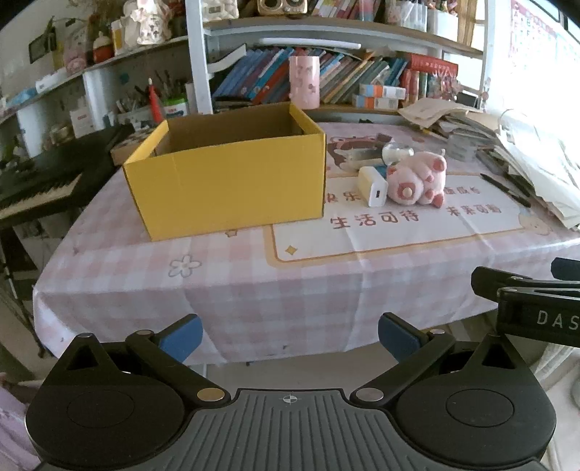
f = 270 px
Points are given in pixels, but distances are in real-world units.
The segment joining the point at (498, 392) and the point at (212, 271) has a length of 279 millimeters.
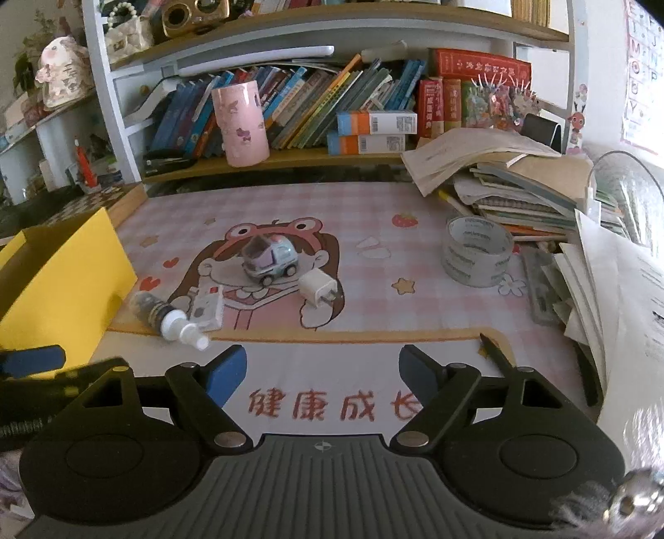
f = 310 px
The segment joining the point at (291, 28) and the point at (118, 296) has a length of 551 millimeters.
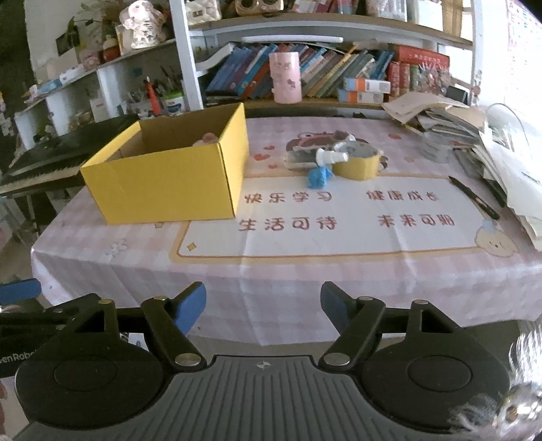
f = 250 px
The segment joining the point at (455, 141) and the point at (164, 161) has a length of 669 millimeters.
